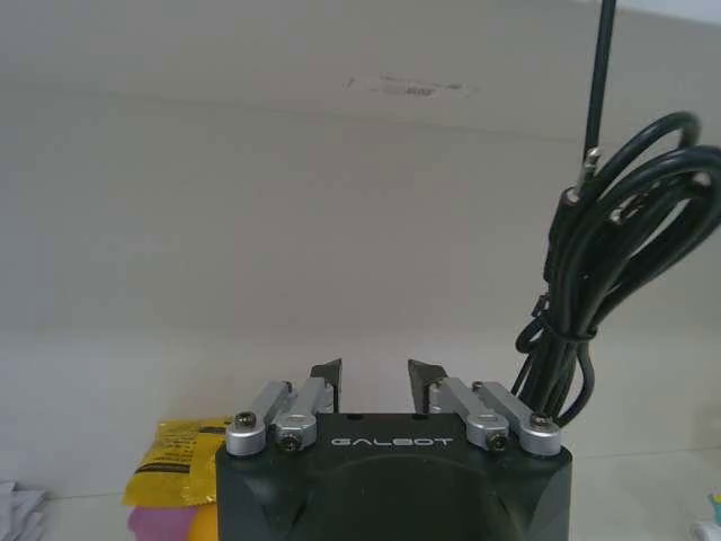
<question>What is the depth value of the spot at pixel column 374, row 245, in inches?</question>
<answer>Around 17.8 in.</answer>
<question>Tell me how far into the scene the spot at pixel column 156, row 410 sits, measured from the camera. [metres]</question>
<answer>That's 0.426 m.</answer>
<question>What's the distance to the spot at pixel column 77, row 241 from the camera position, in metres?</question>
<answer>Depth: 0.394 m.</answer>
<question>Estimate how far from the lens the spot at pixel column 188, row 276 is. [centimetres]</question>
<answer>Maybe 41.9 cm.</answer>
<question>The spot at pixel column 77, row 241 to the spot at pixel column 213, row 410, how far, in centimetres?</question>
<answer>About 20.3 cm, straight-line.</answer>
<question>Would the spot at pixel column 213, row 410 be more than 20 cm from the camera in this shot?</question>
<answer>Yes.</answer>
